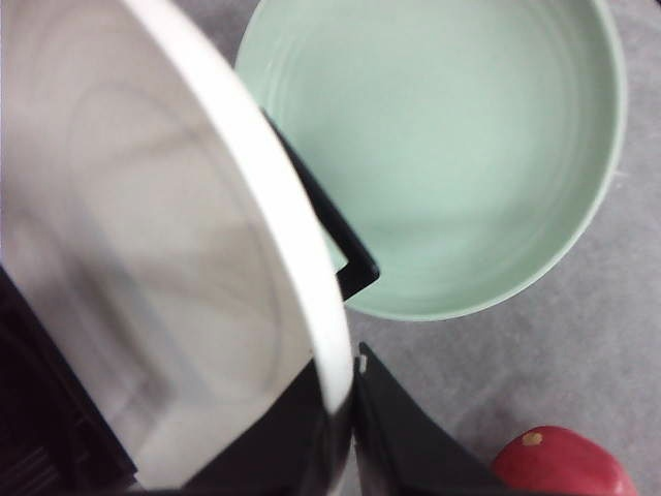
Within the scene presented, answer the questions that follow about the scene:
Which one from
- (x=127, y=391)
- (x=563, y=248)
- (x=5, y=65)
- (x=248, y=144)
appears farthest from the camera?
(x=563, y=248)

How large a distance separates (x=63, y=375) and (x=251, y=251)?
4.78 inches

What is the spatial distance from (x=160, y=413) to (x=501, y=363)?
242mm

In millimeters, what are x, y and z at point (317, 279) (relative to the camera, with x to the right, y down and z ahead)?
(-5, 6, 94)

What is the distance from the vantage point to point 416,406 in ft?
0.307

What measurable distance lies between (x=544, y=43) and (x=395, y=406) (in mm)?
197

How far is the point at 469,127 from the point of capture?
0.248 meters

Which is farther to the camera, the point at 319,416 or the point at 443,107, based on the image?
the point at 443,107

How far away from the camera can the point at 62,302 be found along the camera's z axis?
7.65 inches

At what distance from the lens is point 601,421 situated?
352 millimetres

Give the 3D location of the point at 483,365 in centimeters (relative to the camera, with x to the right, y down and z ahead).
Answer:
(9.8, 8.3, 33.0)

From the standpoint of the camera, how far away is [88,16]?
13.1cm

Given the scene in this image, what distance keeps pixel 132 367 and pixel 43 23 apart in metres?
0.121

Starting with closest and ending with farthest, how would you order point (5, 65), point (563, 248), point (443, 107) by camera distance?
point (5, 65) → point (563, 248) → point (443, 107)

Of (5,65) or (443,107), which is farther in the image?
(443,107)

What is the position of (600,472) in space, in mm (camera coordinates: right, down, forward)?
(139, 122, 255)

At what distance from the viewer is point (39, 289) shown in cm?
19.9

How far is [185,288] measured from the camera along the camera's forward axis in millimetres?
159

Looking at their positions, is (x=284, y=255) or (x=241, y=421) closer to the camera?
(x=284, y=255)

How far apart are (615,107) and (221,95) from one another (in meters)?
0.185

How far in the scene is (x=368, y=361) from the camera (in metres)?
0.117

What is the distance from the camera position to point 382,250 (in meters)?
0.277

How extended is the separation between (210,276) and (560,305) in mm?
312
